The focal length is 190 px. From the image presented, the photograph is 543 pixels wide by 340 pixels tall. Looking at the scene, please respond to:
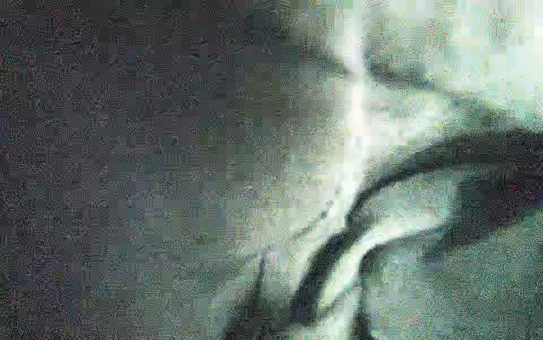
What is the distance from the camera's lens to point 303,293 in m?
0.070

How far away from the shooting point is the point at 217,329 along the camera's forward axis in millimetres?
55

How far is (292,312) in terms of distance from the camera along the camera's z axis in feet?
0.211

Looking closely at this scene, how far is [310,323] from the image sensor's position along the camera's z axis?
2.35 inches

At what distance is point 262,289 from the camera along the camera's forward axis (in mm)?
63

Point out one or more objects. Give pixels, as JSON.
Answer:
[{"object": "black shirt", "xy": [147, 176]}]

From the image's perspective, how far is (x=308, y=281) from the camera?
7.3 centimetres
